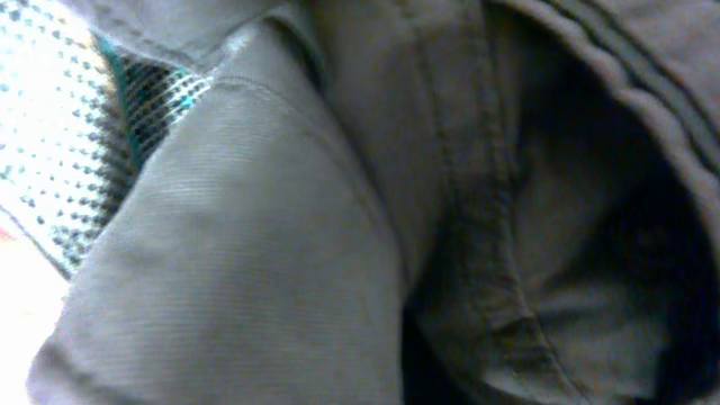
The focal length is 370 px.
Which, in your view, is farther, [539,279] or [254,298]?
[539,279]

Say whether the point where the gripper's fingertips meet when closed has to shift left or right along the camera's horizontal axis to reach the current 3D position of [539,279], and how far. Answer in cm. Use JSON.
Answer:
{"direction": "right", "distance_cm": 5.5}

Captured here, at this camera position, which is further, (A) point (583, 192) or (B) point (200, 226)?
(A) point (583, 192)

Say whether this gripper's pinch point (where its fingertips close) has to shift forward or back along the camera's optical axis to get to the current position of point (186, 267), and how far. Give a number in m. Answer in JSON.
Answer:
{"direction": "back", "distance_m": 0.040}

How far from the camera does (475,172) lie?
0.349ft

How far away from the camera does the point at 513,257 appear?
0.108 meters

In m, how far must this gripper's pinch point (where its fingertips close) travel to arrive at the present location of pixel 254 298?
0.044

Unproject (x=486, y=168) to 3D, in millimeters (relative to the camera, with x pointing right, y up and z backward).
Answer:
(38, 10, -106)

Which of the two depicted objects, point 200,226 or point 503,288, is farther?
point 503,288

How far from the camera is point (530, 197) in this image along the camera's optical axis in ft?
0.365

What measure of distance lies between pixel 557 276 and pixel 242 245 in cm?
9.6

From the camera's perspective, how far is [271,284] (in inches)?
2.41

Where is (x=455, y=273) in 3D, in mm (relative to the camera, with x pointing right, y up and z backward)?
(29, -22, -109)

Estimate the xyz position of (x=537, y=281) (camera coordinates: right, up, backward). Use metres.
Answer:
(0.054, -0.024, -0.109)

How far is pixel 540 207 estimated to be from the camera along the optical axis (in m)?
0.111

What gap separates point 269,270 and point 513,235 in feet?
0.254

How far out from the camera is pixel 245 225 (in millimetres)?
62

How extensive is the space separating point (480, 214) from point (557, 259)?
0.029 m

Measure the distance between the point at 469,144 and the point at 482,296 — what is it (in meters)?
0.045

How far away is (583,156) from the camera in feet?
0.373

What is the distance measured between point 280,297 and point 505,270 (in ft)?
0.240

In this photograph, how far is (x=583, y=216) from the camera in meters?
0.113

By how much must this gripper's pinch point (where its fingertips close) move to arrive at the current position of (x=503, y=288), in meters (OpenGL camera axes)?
(0.044, 0.009, -0.013)

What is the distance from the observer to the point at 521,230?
10.9 cm

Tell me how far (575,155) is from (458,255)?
49 mm
